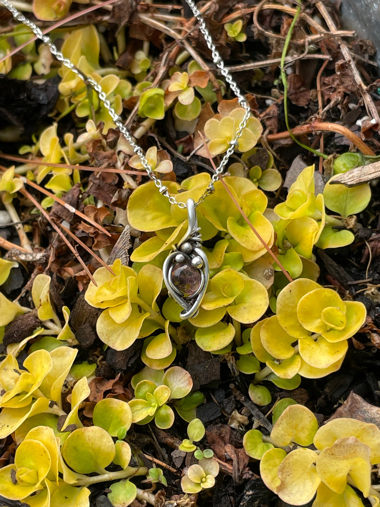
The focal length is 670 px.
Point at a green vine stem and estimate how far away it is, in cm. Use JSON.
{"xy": [285, 86], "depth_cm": 20.3}
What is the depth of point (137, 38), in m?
0.227
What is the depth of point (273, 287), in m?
0.185
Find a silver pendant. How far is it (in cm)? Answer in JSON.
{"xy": [188, 269], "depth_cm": 17.8}
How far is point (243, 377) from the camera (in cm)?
17.9
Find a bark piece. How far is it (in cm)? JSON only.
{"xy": [21, 328], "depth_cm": 19.0}
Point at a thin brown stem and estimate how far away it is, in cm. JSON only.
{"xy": [324, 129], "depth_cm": 19.8}
